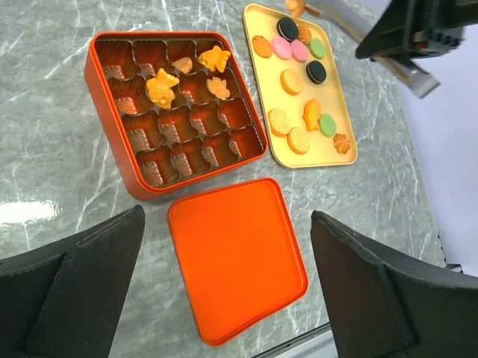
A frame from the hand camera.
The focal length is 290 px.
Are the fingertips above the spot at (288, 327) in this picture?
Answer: yep
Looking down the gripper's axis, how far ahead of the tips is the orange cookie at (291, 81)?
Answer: 15.5 in
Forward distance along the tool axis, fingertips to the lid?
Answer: 3.4 in
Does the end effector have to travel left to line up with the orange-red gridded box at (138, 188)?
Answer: yep
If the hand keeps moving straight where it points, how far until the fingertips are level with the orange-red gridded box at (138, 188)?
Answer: 4.3 in
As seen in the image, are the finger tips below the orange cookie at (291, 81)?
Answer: yep
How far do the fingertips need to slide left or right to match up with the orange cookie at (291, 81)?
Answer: right by 3.9 in
